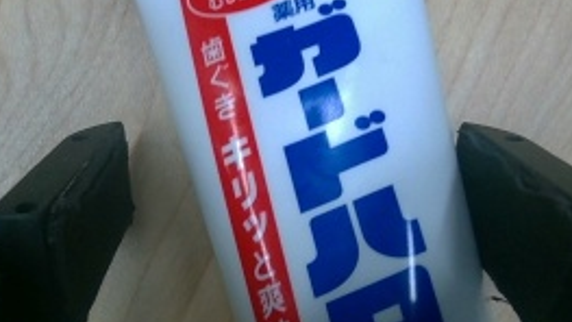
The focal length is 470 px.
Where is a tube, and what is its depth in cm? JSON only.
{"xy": [327, 194], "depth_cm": 8.3}
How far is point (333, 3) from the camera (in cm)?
8.2
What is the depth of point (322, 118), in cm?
8.3
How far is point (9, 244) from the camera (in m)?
0.06
